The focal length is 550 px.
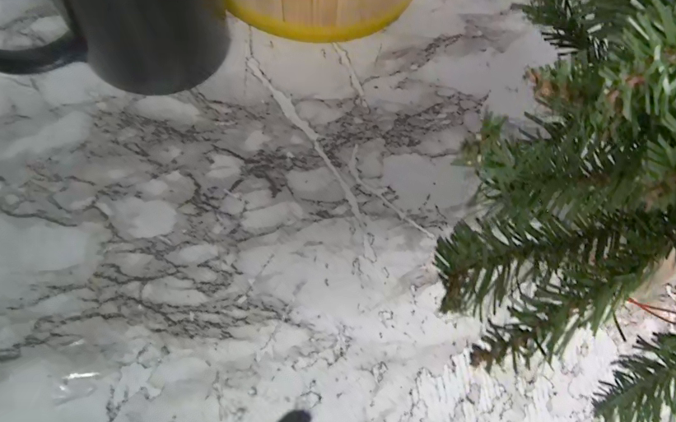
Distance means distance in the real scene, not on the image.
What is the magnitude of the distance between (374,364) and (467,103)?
7.07 inches

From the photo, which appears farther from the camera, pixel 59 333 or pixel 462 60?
pixel 462 60

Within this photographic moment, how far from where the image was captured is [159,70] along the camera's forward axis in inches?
14.53

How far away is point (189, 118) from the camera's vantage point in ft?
1.272

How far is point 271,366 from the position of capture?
0.341 meters

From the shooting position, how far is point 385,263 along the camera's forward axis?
360 millimetres

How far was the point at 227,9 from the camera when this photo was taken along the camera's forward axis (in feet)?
1.362

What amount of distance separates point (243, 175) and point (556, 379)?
0.740 feet

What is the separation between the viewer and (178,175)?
0.375m

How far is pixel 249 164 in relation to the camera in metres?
0.379

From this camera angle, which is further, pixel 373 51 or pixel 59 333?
pixel 373 51

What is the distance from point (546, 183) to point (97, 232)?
0.831 feet

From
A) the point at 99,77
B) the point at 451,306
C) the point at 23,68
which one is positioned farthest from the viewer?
the point at 99,77

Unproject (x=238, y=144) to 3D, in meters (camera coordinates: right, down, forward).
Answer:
(-0.057, -0.041, 0.384)

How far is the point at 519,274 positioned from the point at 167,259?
21.0 cm

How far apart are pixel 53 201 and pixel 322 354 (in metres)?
0.163

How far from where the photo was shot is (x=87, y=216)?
366 millimetres

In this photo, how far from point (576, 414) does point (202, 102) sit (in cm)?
29.6

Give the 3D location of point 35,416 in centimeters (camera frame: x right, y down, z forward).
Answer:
(-12.8, 8.4, 33.4)

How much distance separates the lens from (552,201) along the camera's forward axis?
0.214 metres

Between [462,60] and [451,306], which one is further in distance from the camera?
[462,60]

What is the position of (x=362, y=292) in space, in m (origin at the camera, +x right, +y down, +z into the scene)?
(0.018, 0.045, 0.354)

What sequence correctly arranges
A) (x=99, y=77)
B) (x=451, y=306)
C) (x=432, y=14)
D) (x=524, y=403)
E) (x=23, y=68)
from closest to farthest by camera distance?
(x=451, y=306) → (x=524, y=403) → (x=23, y=68) → (x=99, y=77) → (x=432, y=14)
